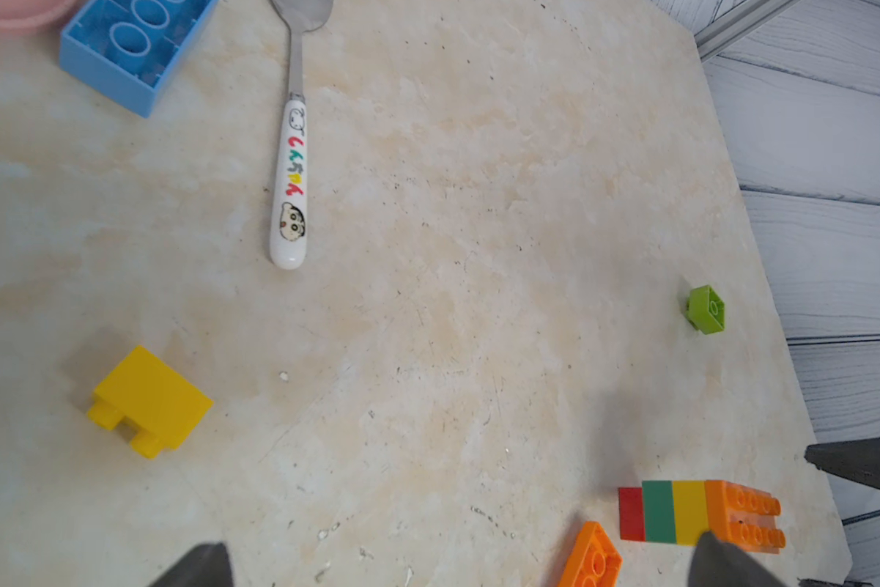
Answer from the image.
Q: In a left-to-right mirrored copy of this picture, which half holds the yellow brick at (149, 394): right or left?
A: right
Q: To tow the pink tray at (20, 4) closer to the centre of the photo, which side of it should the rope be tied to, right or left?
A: right
